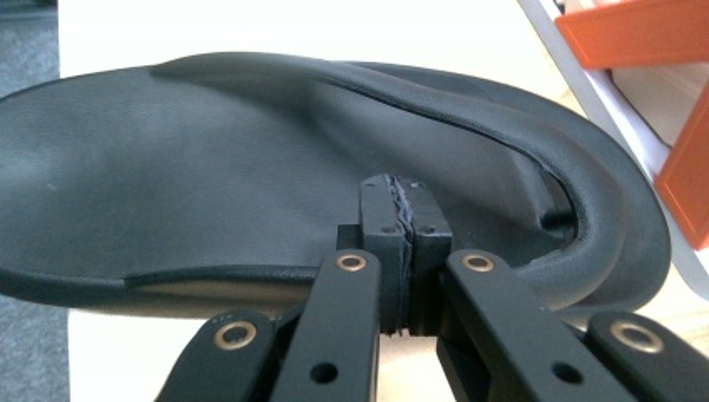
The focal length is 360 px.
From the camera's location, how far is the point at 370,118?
170mm

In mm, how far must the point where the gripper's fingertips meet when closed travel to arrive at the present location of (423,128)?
76

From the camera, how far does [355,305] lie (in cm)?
6.3

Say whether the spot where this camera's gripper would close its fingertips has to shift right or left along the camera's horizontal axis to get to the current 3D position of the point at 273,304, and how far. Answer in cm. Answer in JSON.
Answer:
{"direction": "left", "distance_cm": 3.6}

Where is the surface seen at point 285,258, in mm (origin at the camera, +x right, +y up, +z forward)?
(-27, -22, 141)

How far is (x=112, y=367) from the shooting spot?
0.416 feet

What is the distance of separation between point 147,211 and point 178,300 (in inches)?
1.75

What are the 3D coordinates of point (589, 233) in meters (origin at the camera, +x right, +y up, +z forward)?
(0.075, -0.010, 0.116)

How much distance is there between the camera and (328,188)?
16.1 cm

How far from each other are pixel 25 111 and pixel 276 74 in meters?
0.100

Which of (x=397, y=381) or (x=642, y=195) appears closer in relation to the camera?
(x=397, y=381)

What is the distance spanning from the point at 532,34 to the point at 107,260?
251 millimetres

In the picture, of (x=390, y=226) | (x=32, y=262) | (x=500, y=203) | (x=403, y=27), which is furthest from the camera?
(x=403, y=27)

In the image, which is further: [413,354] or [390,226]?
[413,354]

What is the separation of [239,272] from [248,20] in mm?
141

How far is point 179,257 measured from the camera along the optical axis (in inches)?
5.24

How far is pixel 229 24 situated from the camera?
0.186 metres

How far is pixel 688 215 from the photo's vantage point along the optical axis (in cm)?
17.0

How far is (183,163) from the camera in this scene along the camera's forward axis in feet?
0.503

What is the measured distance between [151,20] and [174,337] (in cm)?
15.1

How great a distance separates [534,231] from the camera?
0.167m

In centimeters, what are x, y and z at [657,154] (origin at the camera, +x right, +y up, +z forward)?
(15.9, 2.4, 18.9)

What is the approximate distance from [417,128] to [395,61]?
4.8 cm

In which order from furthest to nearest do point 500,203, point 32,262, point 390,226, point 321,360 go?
point 500,203
point 32,262
point 390,226
point 321,360

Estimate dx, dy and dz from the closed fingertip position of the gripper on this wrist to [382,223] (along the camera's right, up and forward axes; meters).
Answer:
(-0.003, -0.003, -0.026)

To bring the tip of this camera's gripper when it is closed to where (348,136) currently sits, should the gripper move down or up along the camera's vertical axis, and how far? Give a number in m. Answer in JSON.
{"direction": "up", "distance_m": 0.032}

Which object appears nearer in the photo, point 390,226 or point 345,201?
point 390,226
